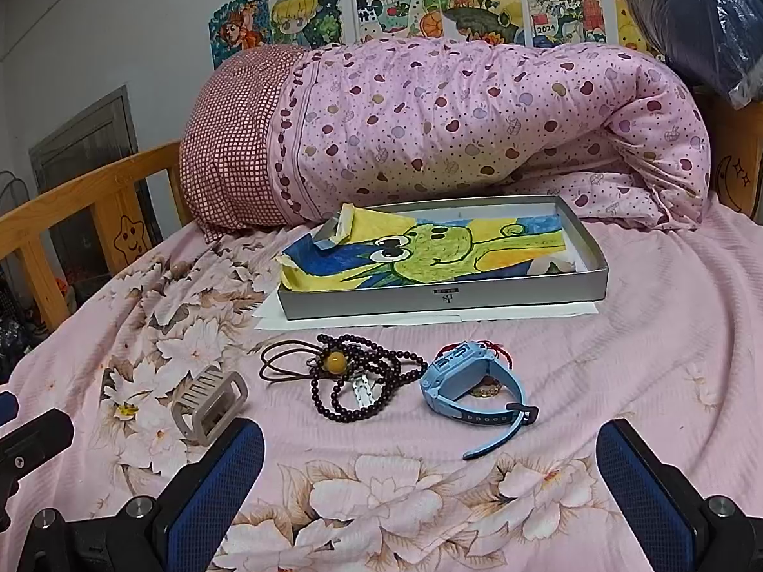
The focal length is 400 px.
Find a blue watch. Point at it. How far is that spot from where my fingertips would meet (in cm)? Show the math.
Where the fingertips would meet: at (433, 418), depth ≈ 12.9 cm
Blue watch: at (471, 361), depth ≈ 27.4 cm
Forward = object depth - fingertip depth = 27.4 - 12.9 = 14.5 cm
Right of the fingertips ≈ 2.7 cm
Down from the fingertips ≈ 0.0 cm
Distance = √(forward² + right² + down²) = √(14.5² + 2.7² + 0.0²) = 14.7 cm
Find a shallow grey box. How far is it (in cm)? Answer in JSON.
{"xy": [582, 286], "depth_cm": 37.1}
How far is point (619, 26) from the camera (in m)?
0.966
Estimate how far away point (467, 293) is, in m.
0.384
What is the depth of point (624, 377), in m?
0.271
